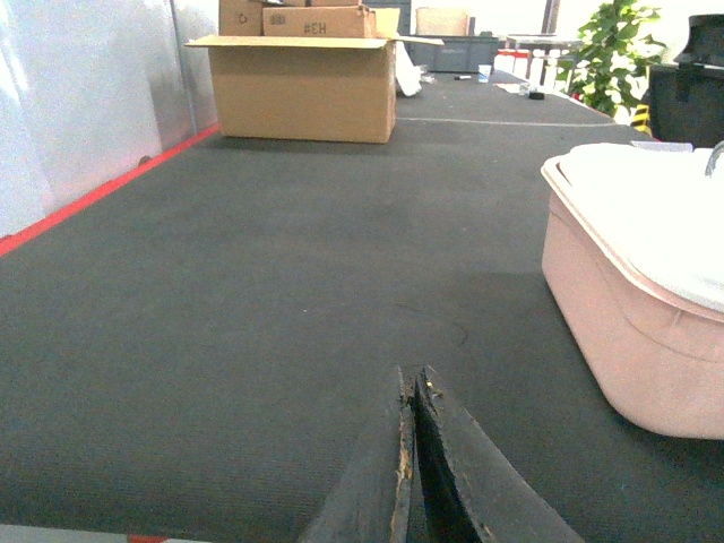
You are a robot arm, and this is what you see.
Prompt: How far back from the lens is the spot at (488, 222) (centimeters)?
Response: 75.0 centimeters

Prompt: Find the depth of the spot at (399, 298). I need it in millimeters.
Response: 545 millimeters

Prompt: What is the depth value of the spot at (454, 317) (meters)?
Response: 0.509 meters

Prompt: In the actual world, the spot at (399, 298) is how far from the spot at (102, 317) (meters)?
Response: 0.337 meters

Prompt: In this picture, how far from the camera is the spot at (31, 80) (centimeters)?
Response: 73.8 centimeters

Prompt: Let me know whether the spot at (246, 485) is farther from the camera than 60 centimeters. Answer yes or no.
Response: No

